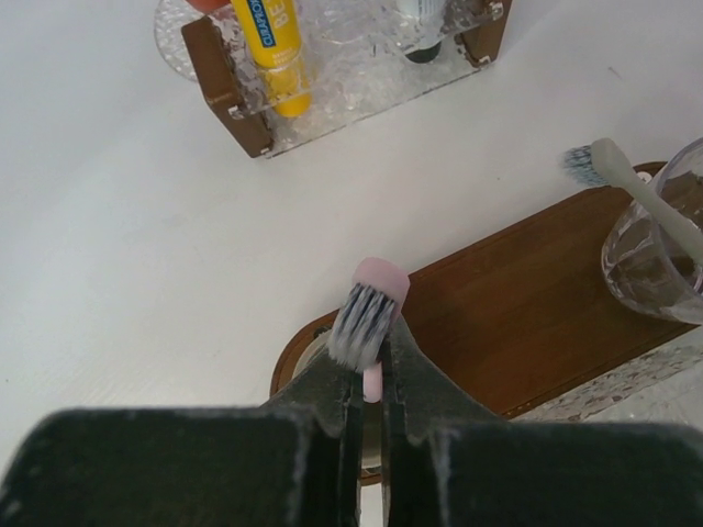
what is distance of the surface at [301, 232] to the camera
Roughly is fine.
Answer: around 33 cm
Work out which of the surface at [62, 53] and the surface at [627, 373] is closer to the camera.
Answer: the surface at [627, 373]
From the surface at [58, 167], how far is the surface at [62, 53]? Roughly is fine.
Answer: around 10 cm
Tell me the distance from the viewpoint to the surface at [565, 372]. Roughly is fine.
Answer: around 26 cm
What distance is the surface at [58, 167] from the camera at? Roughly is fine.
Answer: around 37 cm
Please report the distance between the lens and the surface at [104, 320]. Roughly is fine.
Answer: around 34 cm
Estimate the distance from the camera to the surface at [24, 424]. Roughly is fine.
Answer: around 33 cm
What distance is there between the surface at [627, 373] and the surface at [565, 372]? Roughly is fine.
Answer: around 3 cm
